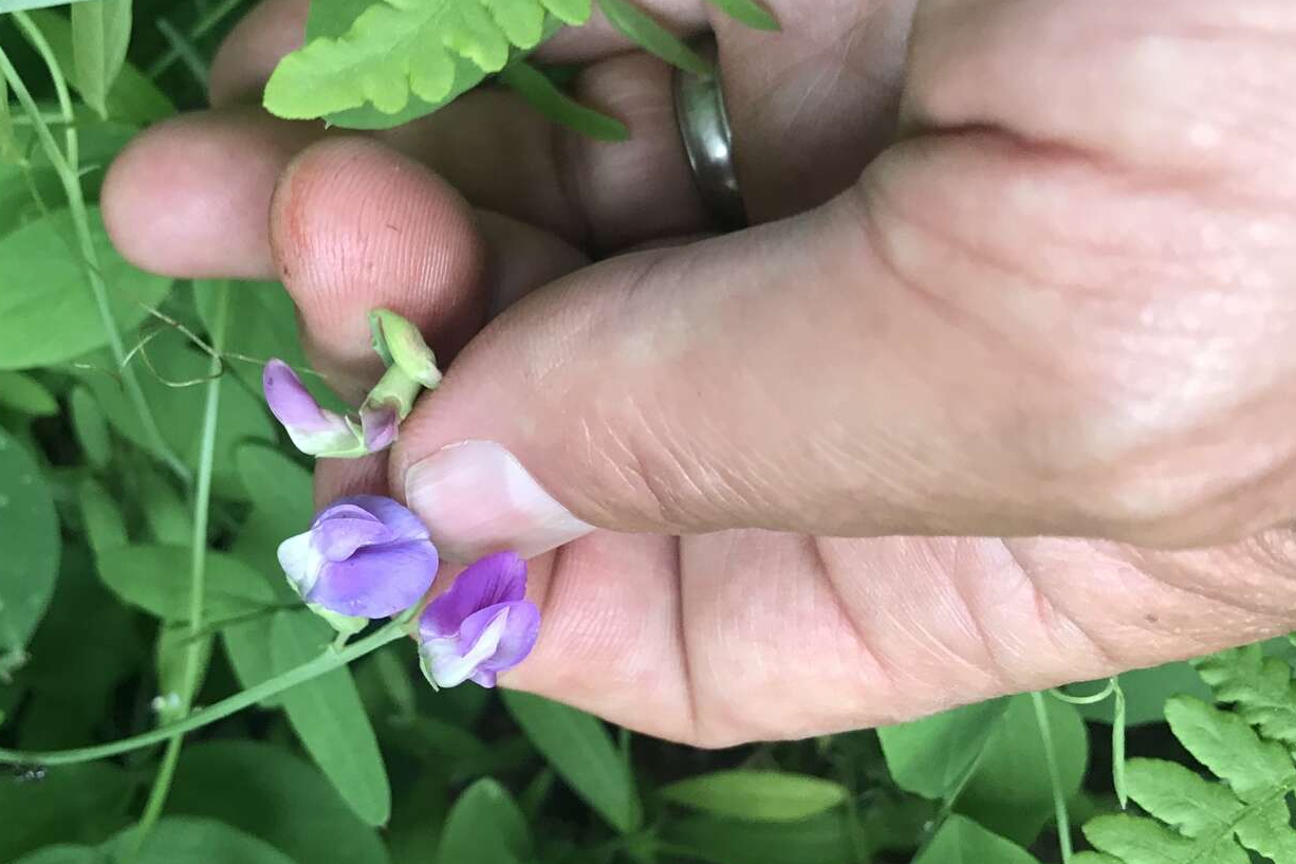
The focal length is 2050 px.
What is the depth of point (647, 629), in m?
0.23
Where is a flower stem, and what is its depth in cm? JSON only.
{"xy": [206, 711], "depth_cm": 20.0}
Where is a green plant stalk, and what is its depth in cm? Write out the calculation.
Pixel: (193, 570)
Endpoints: (133, 852), (228, 289)
Apparent size = sqrt((228 - 133)^2 + (852 - 289)^2) = 571 px
Physical size: about 6.1 cm
Distance from the camera = focal length * physical size / apparent size = 2050 * 6.1 / 571 = 21.9 cm
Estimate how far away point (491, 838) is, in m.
0.25
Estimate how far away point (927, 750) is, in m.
0.23
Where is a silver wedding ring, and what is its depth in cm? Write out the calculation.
Pixel: (708, 142)
Endpoints: (698, 49), (728, 231)
Apparent size = sqrt((728 - 698)^2 + (231 - 49)^2) = 184 px
Physical size: about 2.0 cm
Distance from the camera = focal length * physical size / apparent size = 2050 * 2.0 / 184 = 22.3 cm
